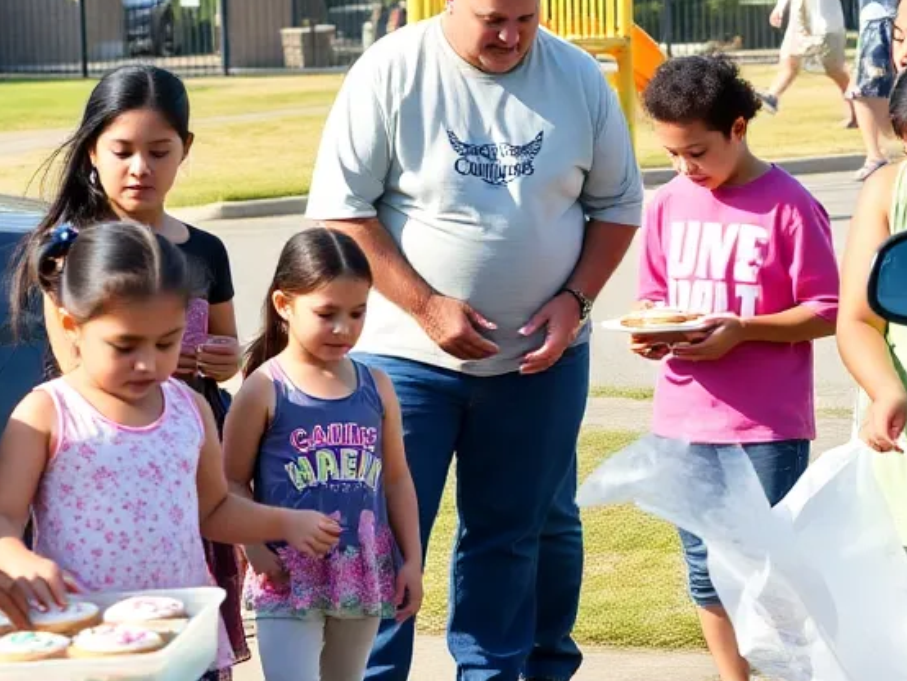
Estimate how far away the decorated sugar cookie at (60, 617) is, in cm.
312.3
